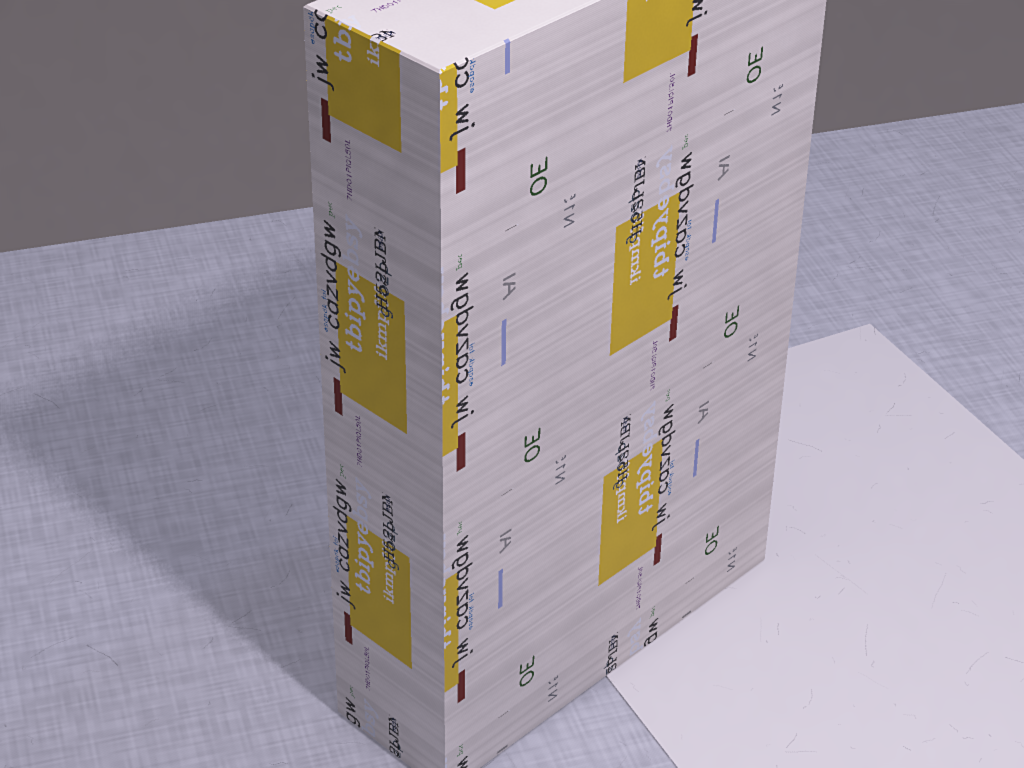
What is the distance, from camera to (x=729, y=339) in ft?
2.576

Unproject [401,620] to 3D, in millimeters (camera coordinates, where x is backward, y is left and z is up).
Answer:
(-747, 39, -83)

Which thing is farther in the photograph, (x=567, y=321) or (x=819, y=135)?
(x=819, y=135)

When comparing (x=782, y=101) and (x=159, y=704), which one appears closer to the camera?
(x=782, y=101)

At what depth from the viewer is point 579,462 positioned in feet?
2.447

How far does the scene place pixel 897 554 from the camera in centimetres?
89.0

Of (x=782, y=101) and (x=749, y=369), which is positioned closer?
(x=782, y=101)

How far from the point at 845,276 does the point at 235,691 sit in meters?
0.405

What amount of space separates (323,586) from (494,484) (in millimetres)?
180

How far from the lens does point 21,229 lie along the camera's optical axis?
270.5cm

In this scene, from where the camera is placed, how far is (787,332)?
81.5 centimetres

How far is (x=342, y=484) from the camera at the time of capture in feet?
2.415

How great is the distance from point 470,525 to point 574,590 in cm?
8.3

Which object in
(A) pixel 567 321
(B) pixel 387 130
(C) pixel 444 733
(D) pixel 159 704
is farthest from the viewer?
(D) pixel 159 704

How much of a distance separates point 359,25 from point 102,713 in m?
0.317

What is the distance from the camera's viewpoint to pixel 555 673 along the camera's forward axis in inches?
31.41

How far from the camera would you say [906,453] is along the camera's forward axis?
94.5 cm

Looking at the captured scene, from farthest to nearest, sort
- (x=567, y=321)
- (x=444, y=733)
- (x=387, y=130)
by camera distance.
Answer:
(x=444, y=733), (x=567, y=321), (x=387, y=130)

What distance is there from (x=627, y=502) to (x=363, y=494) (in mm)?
108

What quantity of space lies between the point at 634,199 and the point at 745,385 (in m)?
0.134

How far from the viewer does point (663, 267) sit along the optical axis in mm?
731

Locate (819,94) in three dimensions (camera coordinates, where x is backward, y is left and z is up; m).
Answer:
(-3.024, -0.439, 0.413)

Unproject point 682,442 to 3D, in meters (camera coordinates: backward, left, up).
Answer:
(-0.793, -0.064, -0.022)
